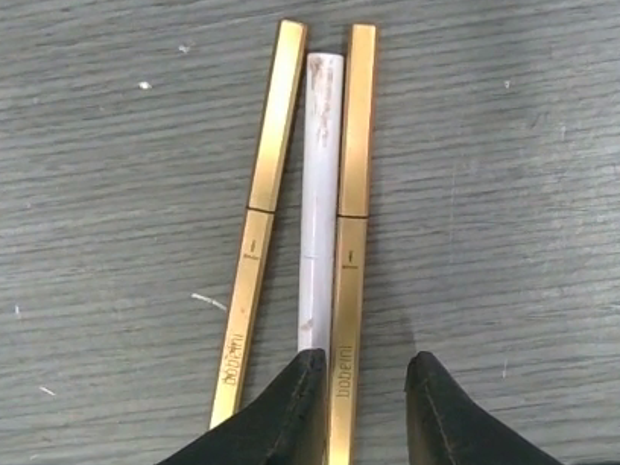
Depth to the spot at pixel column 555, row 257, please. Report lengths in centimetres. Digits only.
14.6
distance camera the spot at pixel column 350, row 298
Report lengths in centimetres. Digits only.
15.2
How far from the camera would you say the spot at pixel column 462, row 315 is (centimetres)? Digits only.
15.2
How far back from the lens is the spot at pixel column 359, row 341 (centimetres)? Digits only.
15.4
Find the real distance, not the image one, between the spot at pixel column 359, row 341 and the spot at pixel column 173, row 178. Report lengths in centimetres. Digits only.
5.6
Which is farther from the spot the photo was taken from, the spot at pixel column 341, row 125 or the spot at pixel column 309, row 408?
spot at pixel column 341, row 125
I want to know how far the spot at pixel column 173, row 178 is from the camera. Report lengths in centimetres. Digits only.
15.4
